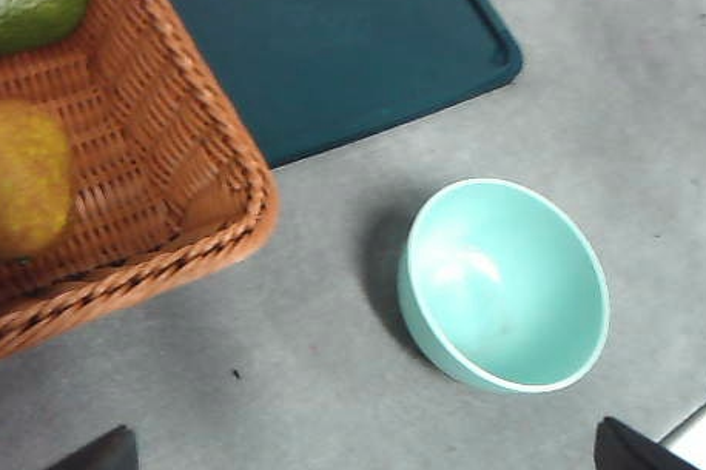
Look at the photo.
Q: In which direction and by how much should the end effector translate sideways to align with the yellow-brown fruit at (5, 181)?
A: 14.8 centimetres to the left.
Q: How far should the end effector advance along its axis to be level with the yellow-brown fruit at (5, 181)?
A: 17.5 centimetres.
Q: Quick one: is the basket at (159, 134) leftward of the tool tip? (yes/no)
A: Yes.
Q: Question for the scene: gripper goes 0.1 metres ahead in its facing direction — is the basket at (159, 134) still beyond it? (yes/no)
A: Yes.
